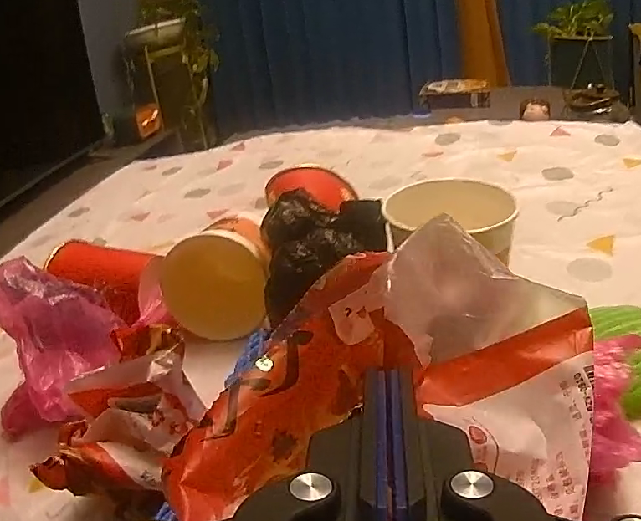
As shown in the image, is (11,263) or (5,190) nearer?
(11,263)

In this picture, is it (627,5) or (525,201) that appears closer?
(525,201)

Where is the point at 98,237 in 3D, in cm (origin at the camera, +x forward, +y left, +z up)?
(54.2, 25.0, 2.5)

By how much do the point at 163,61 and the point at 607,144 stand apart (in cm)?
226.5

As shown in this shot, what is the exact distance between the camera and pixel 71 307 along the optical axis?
26.9cm

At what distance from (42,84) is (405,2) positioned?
2.275m

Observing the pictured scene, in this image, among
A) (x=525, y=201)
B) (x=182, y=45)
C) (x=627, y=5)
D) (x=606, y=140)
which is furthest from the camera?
(x=627, y=5)

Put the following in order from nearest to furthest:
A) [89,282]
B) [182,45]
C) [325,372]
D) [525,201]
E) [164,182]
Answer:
1. [325,372]
2. [89,282]
3. [525,201]
4. [164,182]
5. [182,45]

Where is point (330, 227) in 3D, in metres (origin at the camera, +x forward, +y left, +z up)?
(0.290, -0.005, 0.018)

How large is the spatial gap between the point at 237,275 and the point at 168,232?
9.08 inches

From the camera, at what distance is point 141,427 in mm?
190

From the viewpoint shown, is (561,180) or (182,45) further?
(182,45)

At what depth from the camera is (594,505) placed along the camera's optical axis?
0.175m

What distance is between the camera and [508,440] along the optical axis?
12.2 centimetres

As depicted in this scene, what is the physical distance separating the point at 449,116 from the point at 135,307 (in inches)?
60.39

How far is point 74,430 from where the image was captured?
21.1 cm

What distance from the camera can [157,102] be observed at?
94.34 inches

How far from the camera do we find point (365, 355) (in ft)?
0.457

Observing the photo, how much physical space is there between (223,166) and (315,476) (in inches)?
25.15

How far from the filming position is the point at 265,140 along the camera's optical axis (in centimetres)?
74.6

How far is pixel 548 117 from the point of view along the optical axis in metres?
1.292

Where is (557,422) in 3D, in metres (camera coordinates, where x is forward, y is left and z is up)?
(0.123, -0.062, -0.044)

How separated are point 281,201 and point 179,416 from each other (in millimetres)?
152
